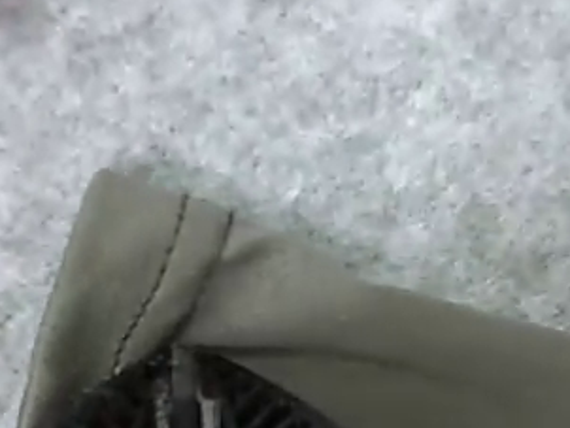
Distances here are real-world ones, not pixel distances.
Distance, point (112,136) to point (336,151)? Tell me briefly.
Looks like 3.1 cm.
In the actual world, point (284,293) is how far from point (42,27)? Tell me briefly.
Close to 4.9 cm.
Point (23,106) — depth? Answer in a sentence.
I'd say 11.5 cm.
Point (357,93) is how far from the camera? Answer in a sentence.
The depth is 12.0 cm.
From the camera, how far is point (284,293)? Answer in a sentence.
It's 11.9 cm away.
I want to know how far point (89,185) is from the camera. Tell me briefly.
Maybe 11.7 cm.
